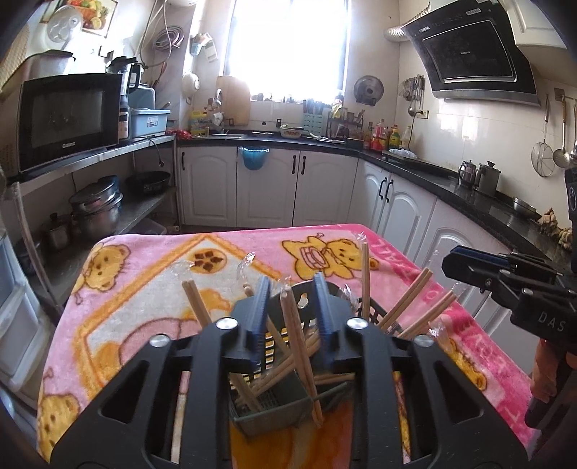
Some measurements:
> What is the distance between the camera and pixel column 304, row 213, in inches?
62.8in or so.
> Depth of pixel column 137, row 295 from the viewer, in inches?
I'd say 12.8in.
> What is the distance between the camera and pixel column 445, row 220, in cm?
The depth is 65.8cm.
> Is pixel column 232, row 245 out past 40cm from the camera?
yes
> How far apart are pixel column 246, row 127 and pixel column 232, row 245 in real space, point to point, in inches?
Around 62.5in, point to point.
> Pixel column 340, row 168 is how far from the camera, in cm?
Its depth is about 145.8cm.
